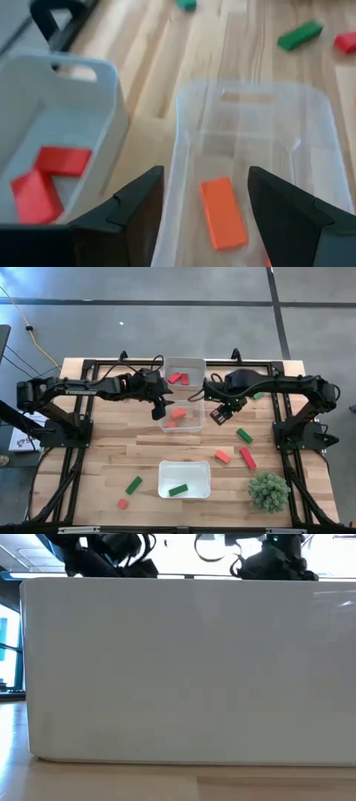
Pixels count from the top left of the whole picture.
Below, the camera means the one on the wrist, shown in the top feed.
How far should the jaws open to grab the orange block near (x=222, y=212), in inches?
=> Around 1.2 inches
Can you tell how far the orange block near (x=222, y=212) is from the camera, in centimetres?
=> Around 21.5 centimetres
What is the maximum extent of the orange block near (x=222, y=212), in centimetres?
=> Around 6.1 centimetres
